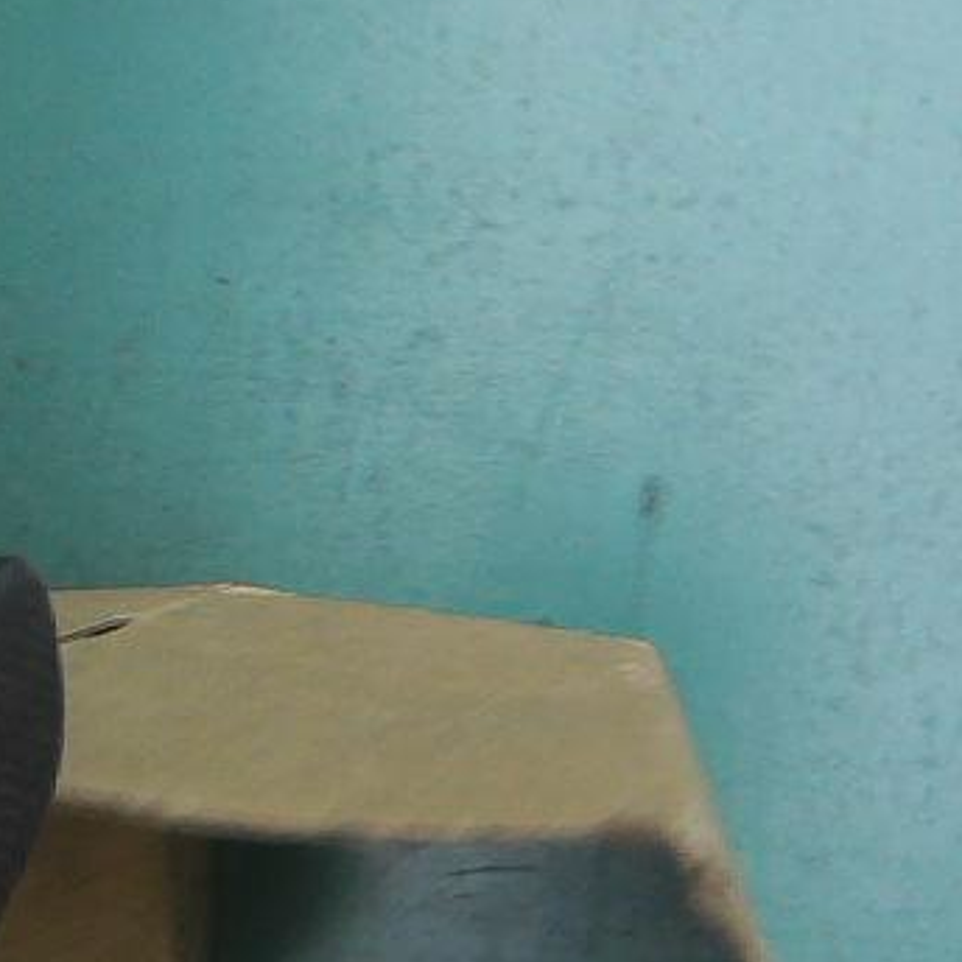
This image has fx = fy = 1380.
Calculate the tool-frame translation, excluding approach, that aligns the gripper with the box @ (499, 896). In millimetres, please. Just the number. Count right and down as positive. -16, 165
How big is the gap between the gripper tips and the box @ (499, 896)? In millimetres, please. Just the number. 219
